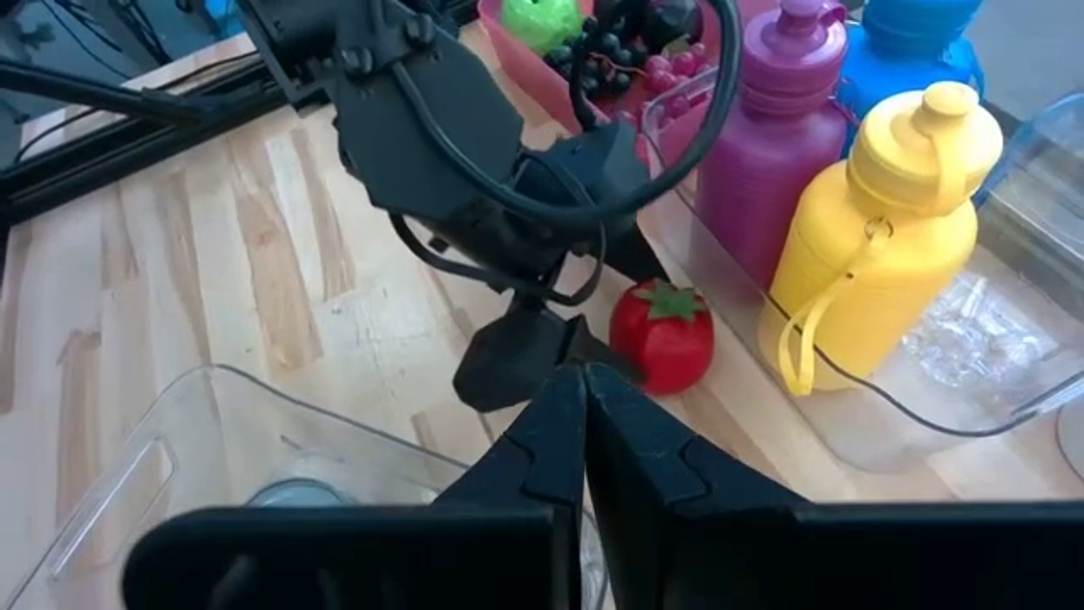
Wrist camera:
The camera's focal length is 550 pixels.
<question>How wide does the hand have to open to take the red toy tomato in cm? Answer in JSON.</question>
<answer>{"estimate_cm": 5.4}</answer>
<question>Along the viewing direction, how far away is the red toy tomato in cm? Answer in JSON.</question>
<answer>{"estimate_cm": 31.5}</answer>
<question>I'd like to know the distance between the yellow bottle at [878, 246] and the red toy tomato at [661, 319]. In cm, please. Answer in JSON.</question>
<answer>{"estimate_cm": 11.8}</answer>
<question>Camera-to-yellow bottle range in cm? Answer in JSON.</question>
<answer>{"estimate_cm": 22.8}</answer>
